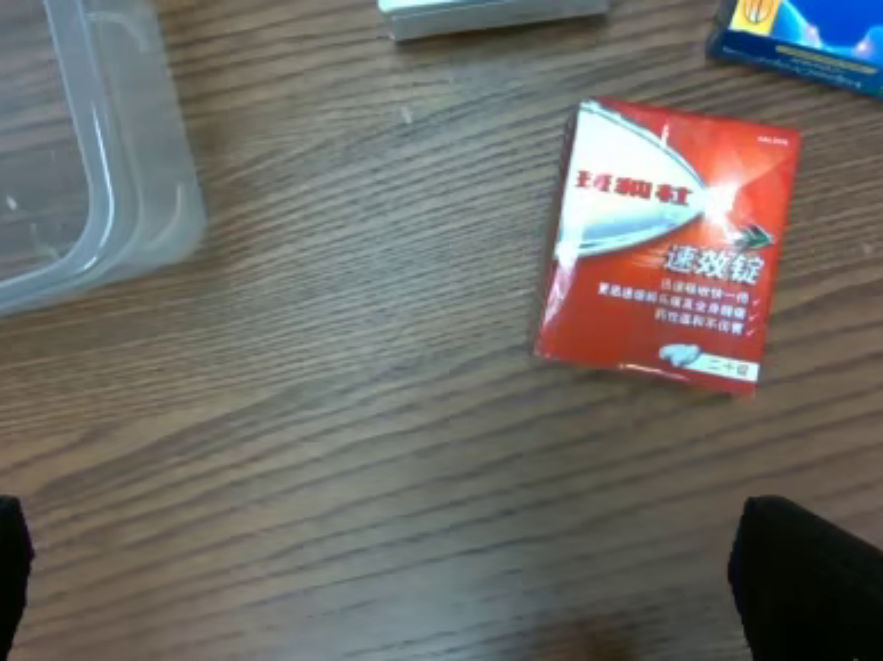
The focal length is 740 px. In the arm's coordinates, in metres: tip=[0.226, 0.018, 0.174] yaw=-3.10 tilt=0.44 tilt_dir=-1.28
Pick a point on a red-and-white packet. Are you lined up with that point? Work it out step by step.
Red-and-white packet: at (678, 176)
Spot straight below the gripper: (431, 359)
Error right in the picture ≈ 0.082 m
Error up in the picture ≈ 0.065 m
Picture right, in the arm's axes = (cos(yaw), sin(yaw)) = (cos(-3.10), sin(-3.10)) = (-0.999, -0.042)
Picture up, in the arm's axes = (-sin(yaw), cos(yaw)) = (0.042, -0.999)
Move = error right × picture right + error up × picture up = 0.082 × (-0.999, -0.042) + 0.065 × (0.042, -0.999) = (-0.079, -0.068) m
Target = tip + move = (0.226, 0.018) + (-0.079, -0.068) = (0.147, -0.050) m
Length of the move = √((-0.079)² + (-0.068)²) = 0.104 m
Lined up (within 0.02 m)? 0.104 ≥ 0.02, so no
